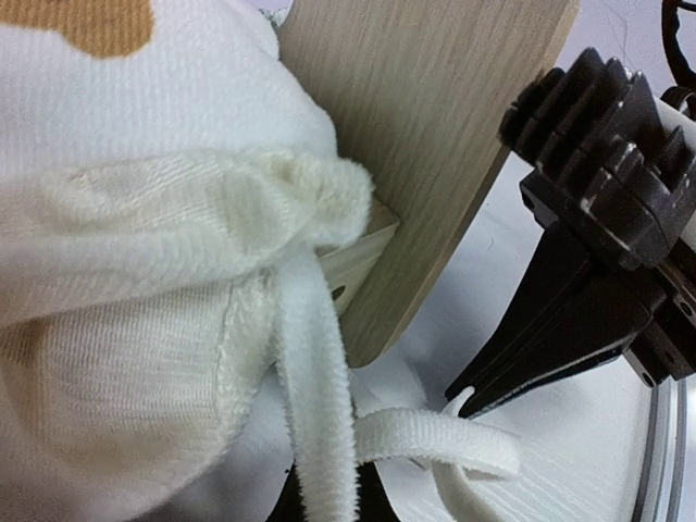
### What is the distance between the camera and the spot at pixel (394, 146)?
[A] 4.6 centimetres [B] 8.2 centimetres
[B] 8.2 centimetres

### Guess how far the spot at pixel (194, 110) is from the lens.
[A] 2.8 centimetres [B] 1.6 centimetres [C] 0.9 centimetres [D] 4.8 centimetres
[D] 4.8 centimetres

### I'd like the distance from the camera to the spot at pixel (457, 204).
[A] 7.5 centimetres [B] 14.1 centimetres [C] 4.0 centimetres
[A] 7.5 centimetres

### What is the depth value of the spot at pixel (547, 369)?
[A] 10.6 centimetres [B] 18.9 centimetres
[A] 10.6 centimetres

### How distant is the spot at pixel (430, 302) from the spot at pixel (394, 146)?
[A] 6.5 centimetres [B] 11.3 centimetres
[B] 11.3 centimetres

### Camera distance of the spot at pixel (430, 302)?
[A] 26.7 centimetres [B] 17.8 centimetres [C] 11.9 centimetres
[B] 17.8 centimetres

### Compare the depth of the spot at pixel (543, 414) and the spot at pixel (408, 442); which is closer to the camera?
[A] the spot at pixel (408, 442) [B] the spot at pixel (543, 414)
[A] the spot at pixel (408, 442)

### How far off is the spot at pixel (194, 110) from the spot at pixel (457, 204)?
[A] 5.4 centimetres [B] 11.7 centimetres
[A] 5.4 centimetres

